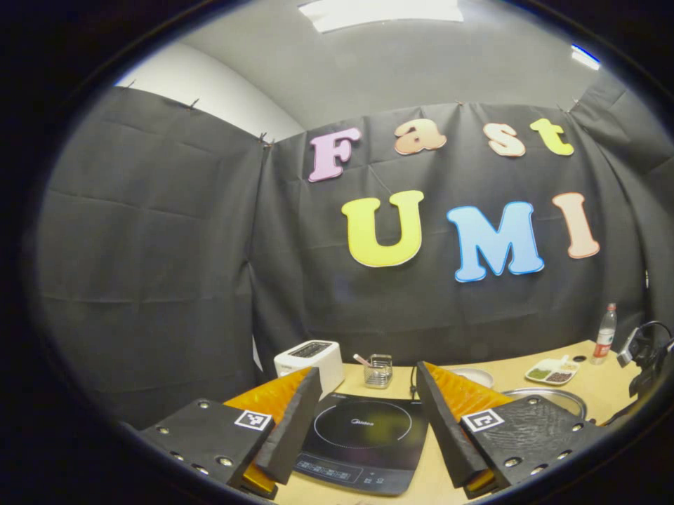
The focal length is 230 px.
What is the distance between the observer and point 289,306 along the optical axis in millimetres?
1007

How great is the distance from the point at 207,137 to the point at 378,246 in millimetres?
1173

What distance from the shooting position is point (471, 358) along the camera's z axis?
26.15 inches

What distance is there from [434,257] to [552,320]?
1.987ft

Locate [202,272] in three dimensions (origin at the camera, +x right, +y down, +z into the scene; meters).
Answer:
(-0.605, 0.095, 0.872)

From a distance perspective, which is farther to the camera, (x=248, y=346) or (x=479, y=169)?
(x=248, y=346)

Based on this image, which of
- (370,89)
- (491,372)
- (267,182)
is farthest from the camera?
(370,89)

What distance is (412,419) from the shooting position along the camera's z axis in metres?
0.331

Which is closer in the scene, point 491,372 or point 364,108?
point 491,372

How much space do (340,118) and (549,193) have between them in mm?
2559

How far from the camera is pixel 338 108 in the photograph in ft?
7.212

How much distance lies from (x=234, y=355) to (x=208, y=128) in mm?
1381

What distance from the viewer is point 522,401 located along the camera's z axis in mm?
51

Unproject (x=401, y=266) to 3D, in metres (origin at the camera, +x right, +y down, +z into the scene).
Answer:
(0.250, 0.063, 0.840)

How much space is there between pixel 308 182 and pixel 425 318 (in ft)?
3.008

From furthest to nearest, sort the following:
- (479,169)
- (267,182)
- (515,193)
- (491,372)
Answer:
(267,182), (479,169), (515,193), (491,372)

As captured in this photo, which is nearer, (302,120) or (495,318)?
(495,318)

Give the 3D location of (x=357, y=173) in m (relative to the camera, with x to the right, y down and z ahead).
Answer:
(0.086, -0.428, 1.009)

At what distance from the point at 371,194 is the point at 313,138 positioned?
633mm

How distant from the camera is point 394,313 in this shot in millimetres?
825

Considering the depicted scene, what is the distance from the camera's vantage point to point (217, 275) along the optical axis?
3.065 ft

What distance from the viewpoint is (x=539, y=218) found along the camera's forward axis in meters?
0.626

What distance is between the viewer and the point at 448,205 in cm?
80.2
